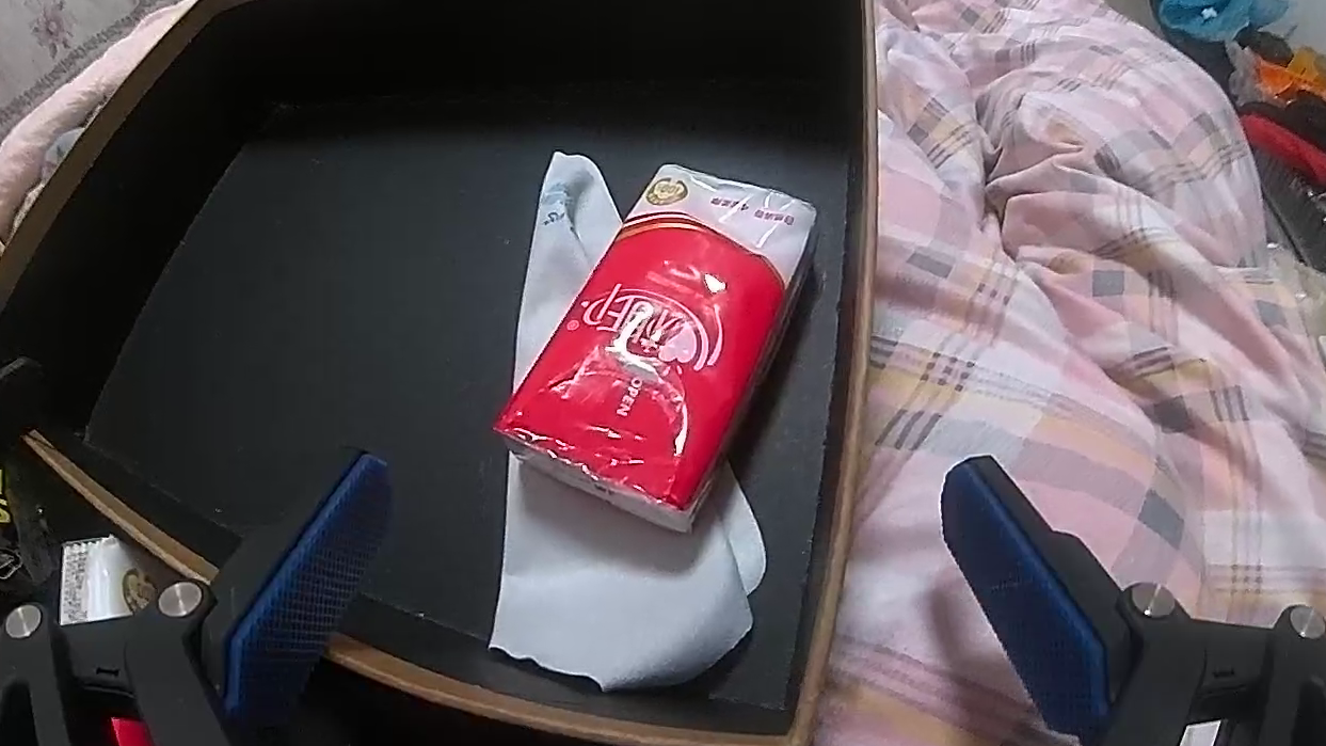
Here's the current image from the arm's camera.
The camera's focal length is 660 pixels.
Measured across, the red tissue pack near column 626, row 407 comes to 5cm.
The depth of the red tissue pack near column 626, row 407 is 15cm.
